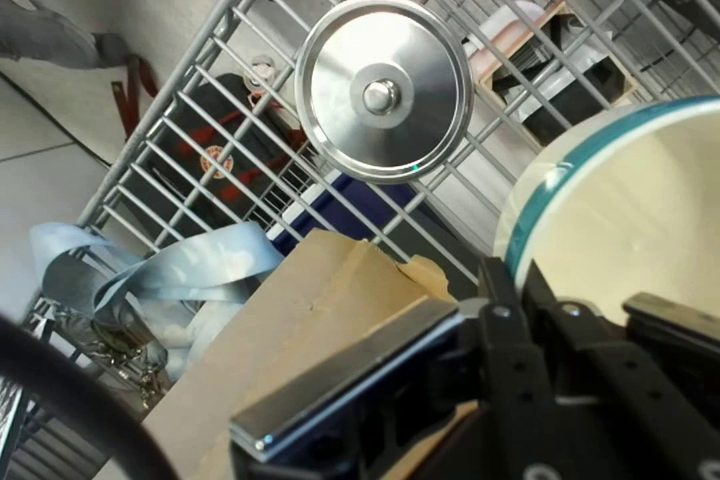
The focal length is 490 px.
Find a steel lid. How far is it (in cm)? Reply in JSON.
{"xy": [385, 96], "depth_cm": 26.6}
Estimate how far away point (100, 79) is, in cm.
105.9
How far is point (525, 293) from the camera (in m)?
0.146
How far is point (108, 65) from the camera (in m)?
0.990
